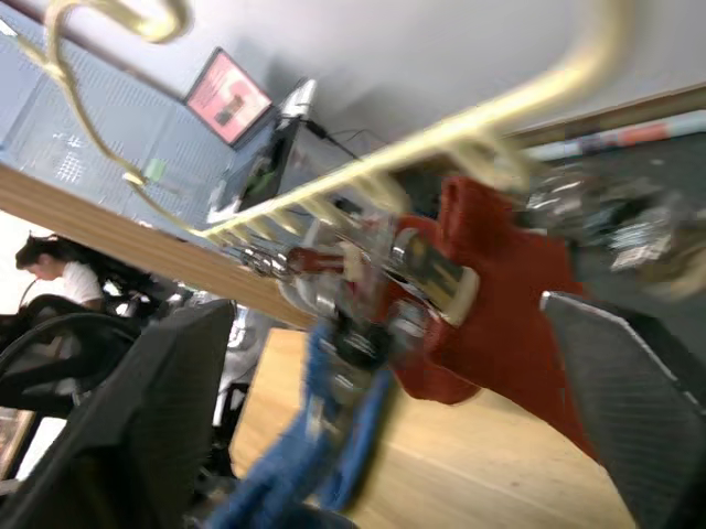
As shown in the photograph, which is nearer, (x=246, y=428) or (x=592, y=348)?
(x=592, y=348)

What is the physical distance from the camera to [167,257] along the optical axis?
20.46 inches

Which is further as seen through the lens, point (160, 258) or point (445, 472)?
point (160, 258)

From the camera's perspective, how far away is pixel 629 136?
104.3 centimetres

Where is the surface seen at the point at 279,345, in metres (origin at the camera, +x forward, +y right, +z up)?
(0.659, -0.113, -0.127)

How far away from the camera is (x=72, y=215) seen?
1.517ft

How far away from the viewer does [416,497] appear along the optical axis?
1.215ft

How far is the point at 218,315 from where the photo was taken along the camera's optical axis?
9.5 centimetres

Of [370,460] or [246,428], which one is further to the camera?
[246,428]

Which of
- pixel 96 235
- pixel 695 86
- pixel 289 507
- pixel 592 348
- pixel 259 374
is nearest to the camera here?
pixel 592 348

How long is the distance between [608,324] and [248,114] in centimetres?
140.7

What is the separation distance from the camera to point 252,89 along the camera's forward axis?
50.14 inches

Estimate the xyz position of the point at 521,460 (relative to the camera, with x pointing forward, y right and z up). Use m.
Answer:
(0.316, 0.124, -0.147)

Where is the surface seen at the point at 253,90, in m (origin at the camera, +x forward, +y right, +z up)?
(1.274, -0.299, 0.511)

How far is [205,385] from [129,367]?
0.064 feet

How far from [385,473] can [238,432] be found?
326 millimetres

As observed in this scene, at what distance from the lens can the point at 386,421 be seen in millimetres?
426

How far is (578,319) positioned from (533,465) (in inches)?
10.68

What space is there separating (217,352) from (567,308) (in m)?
0.077

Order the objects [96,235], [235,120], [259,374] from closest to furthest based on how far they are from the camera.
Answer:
1. [96,235]
2. [259,374]
3. [235,120]

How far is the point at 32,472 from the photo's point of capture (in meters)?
0.054

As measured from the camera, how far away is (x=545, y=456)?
304 mm
